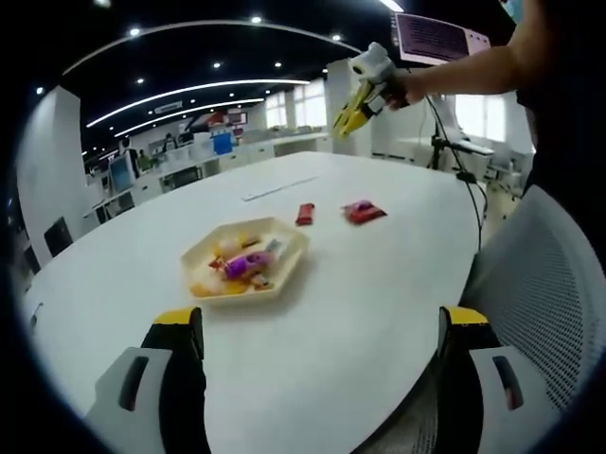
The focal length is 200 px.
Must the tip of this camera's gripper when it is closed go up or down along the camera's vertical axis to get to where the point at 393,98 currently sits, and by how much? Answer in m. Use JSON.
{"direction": "up", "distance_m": 0.305}

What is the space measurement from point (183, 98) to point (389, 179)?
6895 millimetres

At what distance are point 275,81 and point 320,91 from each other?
4.777 feet

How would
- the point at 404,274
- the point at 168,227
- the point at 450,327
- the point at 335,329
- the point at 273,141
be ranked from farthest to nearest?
the point at 273,141 > the point at 168,227 > the point at 404,274 > the point at 335,329 > the point at 450,327

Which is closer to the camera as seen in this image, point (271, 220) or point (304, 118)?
point (271, 220)

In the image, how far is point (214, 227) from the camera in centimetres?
45.0

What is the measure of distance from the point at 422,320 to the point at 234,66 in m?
5.86

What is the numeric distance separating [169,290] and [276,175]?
2.185 feet

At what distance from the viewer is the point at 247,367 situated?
16.2cm

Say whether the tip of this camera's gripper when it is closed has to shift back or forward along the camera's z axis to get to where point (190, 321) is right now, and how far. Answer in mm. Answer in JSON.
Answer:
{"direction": "back", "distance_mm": 47}

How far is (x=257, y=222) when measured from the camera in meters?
0.39

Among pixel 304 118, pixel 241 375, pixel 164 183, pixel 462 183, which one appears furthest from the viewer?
pixel 304 118

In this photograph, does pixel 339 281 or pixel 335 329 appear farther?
pixel 339 281

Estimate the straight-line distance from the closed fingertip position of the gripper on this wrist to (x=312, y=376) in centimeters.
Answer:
10.0

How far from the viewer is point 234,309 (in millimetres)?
234

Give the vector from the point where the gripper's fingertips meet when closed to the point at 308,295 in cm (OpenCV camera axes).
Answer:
(-0.6, 4.1, 13.1)

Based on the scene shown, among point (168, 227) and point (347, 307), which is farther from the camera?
point (168, 227)

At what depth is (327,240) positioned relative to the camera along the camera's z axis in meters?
0.37

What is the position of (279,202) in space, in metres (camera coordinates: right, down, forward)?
(-0.096, -0.067, 0.550)

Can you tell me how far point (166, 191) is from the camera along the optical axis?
6.559 ft

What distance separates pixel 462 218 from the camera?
402 mm

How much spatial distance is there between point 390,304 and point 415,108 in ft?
16.17

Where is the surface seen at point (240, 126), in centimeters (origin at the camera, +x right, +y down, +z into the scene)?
(-222.3, -300.9, 515.3)

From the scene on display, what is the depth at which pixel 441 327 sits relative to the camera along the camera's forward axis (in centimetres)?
8.4

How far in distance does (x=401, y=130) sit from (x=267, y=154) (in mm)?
3328

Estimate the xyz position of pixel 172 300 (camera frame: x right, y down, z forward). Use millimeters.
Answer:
(-223, 115, 241)

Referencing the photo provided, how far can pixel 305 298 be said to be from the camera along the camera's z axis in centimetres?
25.1
